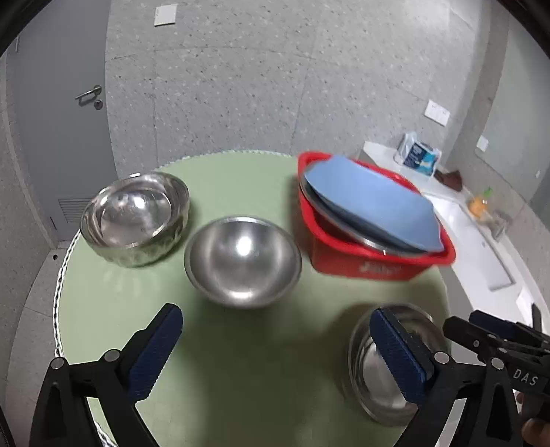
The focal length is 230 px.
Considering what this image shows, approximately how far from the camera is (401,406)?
18.6 cm

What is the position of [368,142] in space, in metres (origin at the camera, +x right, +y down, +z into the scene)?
(0.518, -0.463, 1.178)

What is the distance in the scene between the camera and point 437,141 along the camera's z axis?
1178 mm

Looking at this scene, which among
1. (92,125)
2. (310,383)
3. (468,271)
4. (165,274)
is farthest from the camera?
(92,125)

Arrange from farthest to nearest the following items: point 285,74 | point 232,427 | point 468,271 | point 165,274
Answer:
point 285,74, point 468,271, point 165,274, point 232,427

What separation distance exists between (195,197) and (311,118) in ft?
2.812

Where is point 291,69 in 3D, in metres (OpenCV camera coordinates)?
(0.071, -0.682, 0.869)

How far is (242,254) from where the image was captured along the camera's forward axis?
325 mm

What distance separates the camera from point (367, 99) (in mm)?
1001

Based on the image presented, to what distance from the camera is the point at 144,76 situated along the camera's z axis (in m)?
0.641

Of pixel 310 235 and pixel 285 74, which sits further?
pixel 285 74

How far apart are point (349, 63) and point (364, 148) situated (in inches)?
18.67

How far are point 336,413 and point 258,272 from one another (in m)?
0.207

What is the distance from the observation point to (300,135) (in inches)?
43.79

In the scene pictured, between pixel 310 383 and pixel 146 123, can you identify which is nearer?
pixel 310 383

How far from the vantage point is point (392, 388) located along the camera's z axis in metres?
0.206

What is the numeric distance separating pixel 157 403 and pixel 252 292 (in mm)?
181

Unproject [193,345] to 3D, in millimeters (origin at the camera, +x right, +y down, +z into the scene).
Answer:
(-92, 135, 223)

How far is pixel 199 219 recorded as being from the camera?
0.373 metres

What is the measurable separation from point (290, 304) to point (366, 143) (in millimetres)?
1161

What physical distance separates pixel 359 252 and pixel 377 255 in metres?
0.025

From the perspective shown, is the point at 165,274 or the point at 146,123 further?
the point at 146,123

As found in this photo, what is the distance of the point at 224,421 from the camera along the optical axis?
0.166m
